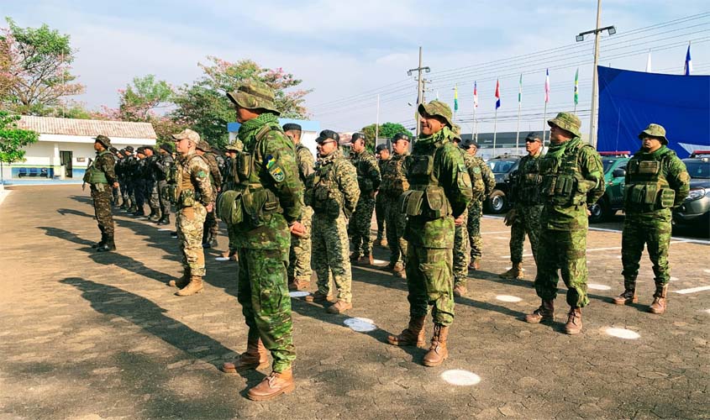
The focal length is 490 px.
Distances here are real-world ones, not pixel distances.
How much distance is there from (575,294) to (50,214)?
1405 cm

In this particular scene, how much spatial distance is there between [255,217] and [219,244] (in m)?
6.37

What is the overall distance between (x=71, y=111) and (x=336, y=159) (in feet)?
184

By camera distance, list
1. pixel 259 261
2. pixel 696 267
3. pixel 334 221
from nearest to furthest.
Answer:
pixel 259 261
pixel 334 221
pixel 696 267

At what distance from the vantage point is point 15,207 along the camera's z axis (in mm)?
15492

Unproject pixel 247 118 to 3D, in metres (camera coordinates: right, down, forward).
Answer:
(-0.73, -0.62, 3.28)

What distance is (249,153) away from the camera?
317 cm

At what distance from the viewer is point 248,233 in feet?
10.4

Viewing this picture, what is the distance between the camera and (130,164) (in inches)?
544

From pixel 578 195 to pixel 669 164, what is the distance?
1477 millimetres

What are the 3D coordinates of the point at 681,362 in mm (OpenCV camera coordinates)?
(2487, 1163, 3701)

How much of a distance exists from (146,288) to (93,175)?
3.25 m

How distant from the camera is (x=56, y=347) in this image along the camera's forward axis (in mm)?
3895

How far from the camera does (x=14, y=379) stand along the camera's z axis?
3.31m

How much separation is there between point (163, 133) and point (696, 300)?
48.5 m

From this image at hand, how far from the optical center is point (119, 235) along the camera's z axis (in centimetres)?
995

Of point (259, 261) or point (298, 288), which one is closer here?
point (259, 261)

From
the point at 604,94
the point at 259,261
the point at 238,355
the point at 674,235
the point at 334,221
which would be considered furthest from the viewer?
the point at 604,94

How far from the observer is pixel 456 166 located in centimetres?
367

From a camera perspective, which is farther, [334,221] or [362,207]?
[362,207]

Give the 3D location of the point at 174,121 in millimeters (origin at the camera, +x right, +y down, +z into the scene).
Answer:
(-15695, -7701, 42156)

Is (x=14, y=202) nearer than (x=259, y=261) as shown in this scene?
No

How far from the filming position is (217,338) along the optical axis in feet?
13.5
